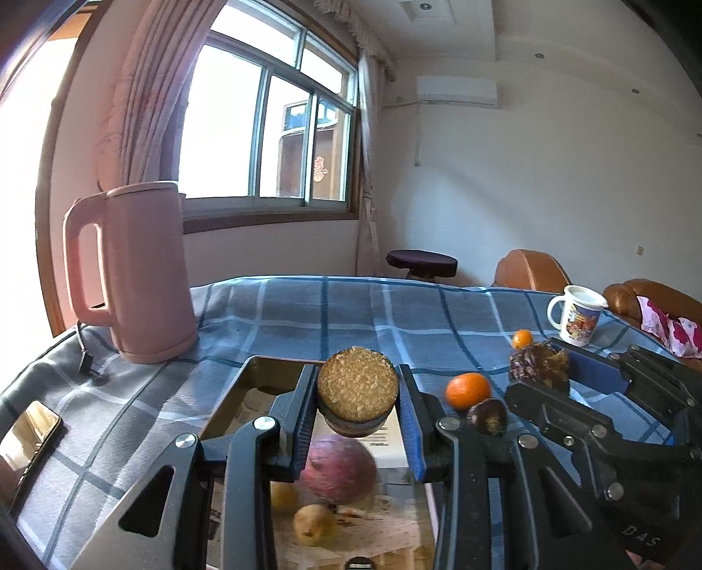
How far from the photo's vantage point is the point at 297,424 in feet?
0.261

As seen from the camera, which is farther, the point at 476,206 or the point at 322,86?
the point at 476,206

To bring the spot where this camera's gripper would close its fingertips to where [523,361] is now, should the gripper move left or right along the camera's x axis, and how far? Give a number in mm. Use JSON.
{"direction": "right", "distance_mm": 79}

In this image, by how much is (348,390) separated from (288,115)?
1922 millimetres

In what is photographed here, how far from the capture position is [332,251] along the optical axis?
2181 millimetres

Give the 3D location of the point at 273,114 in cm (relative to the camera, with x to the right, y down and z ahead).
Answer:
(-50.3, -117.5, 133.4)

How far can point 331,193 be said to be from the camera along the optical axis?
225.2 centimetres

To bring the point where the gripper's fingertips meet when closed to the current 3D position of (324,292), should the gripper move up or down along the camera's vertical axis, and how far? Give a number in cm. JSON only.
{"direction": "up", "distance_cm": 5.1}

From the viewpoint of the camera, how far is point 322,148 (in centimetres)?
194.7

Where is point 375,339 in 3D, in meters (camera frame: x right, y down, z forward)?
(0.031, 0.053, 0.383)

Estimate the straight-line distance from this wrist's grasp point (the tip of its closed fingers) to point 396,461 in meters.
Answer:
0.113

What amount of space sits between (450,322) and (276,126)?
5.391 feet

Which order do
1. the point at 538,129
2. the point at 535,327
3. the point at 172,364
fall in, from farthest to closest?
the point at 538,129, the point at 535,327, the point at 172,364

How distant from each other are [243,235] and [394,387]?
1.374 metres

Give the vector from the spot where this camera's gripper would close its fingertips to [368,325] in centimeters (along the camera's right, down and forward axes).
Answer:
(2.3, 0.0, 27.6)

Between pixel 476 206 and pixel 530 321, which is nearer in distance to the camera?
pixel 530 321

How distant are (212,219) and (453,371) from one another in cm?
118.6

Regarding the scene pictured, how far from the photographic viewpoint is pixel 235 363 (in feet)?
0.973

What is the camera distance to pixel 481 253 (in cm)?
234.8

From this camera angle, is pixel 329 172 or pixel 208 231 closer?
pixel 208 231

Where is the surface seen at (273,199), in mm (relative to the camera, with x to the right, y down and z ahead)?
(-491, -630, 1515)

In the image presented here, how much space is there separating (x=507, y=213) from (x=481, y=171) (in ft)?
1.497

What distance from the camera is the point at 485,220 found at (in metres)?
2.237

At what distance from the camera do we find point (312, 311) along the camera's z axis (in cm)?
41.3

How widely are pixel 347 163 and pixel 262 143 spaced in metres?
1.084

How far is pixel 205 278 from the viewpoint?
1122 millimetres

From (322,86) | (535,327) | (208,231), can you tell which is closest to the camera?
(535,327)
